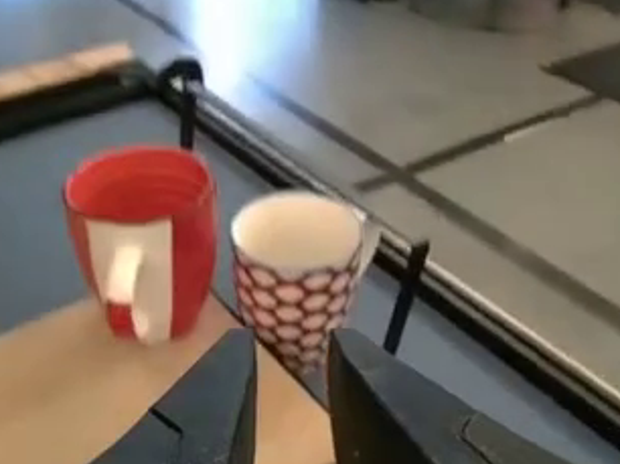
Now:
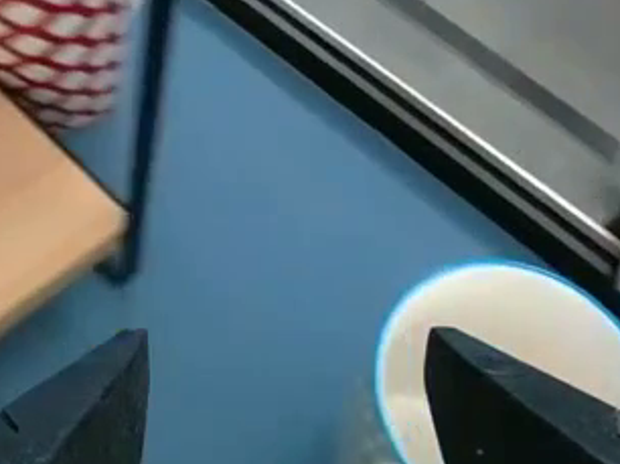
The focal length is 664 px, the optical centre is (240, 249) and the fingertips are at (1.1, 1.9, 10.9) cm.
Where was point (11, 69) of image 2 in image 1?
[271, 330]
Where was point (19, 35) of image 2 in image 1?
[282, 307]
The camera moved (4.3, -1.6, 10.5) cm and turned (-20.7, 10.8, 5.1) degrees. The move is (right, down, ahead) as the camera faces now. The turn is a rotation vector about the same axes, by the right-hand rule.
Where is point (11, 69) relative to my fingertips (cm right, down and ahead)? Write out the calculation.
Match in image 1: (271, 330)
Lens distortion: small
Without the rotation = (271, 330) rotated by (20.7, -10.8, -5.1) degrees = (139, 88)
Shift in x = 139 - 11 = 128 px
Pixels from centre = 139 - 240 = -101 px
Depth = (focal length × move right - pixels from centre × move ahead) / shift = (664 × 4.3 - (-101) × 10.5) / 128 = (2855.2 - (-1060.5)) / 128 = 3915.7 / 128 = 30.6 cm
Right of the camera = (x - centre x) × depth / focal length = (11 - 240) × 30.6 / 664 = -10.6 cm
Down from the camera = (y - centre y) × depth / focal length = (69 - 249) × 30.6 / 664 = -8.3 cm
From the fingertips = (right, down, depth) - fingertips = (-10.6, -8.3, 30.6) - (1.1, 1.9, 10.9) = (-11.7, -10.2, 19.7) cm
Would closing now pinch that exact spot? no
